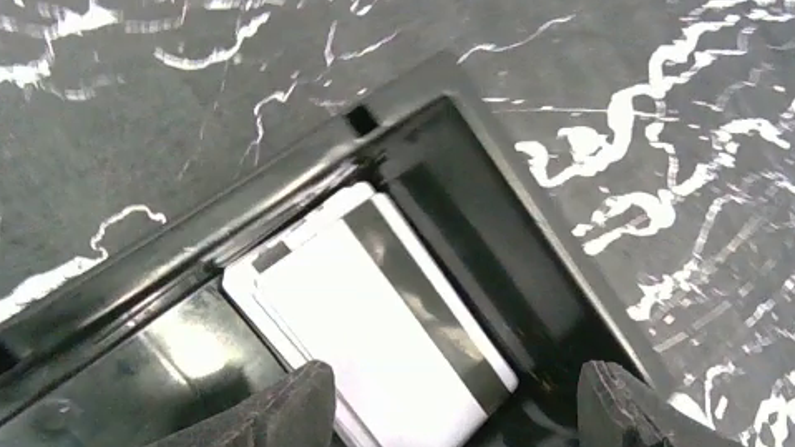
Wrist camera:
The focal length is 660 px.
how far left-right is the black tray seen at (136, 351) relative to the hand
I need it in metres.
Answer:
0.096 meters to the left
